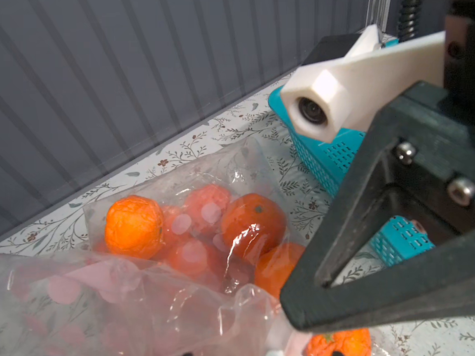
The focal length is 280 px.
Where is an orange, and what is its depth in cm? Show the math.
Position in the image: (135, 218)
Endpoints: (105, 226), (162, 227)
Size in the image = sqrt((162 - 105)^2 + (227 - 226)^2) = 57 px
Real size: about 5.7 cm
Depth = focal length * real size / size in the image = 280 * 5.7 / 57 = 28.0 cm
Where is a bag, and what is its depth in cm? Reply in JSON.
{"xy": [204, 218], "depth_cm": 33.8}
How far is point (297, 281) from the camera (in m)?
0.091
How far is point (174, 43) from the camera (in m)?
0.500
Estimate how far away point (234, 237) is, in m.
0.281
